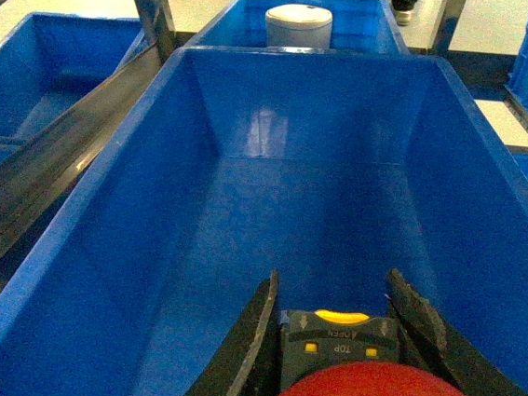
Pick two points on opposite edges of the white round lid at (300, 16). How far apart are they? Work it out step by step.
Actual size: about 13.9 cm
Edge pixels: (266, 16), (331, 16)
Apparent size = 331 - 266 = 65 px
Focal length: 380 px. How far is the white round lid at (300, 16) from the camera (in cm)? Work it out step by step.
Depth = focal length * actual size / apparent size = 380 * 13.9 / 65 = 81.3 cm
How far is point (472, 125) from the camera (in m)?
0.37
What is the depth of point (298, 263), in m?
0.46
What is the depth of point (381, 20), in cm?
77.1
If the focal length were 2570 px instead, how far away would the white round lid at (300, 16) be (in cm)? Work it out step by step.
Depth = focal length * actual size / apparent size = 2570 * 13.9 / 65 = 549.6 cm
